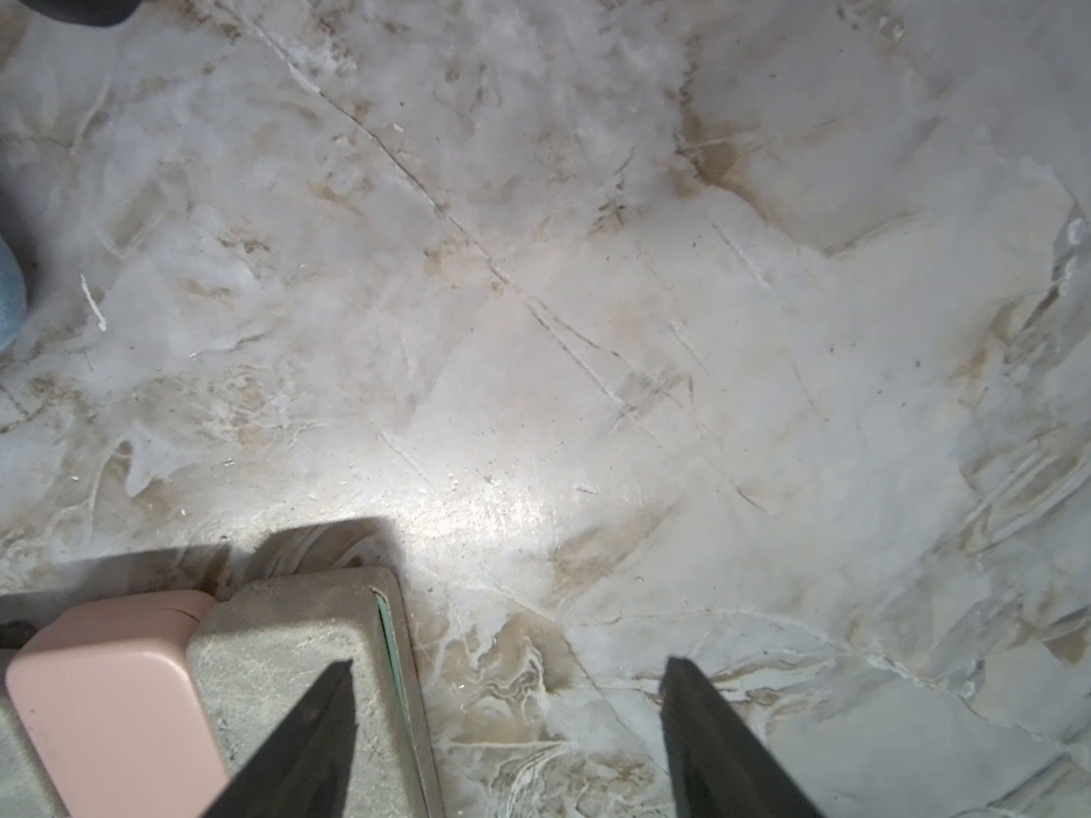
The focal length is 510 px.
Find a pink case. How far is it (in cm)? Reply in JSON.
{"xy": [98, 679], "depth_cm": 18.2}
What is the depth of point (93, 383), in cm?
18.3
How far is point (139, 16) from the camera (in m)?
0.152
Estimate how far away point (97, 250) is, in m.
0.170
